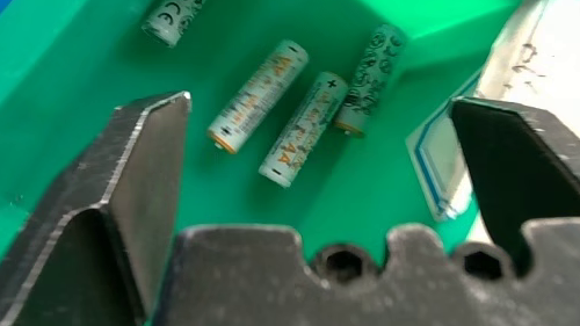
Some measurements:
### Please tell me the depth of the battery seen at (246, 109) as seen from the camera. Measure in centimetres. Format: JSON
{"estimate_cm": 21.2}

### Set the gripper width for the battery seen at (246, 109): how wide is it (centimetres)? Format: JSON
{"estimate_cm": 1.6}

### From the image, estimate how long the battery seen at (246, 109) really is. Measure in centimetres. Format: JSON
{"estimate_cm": 6.2}

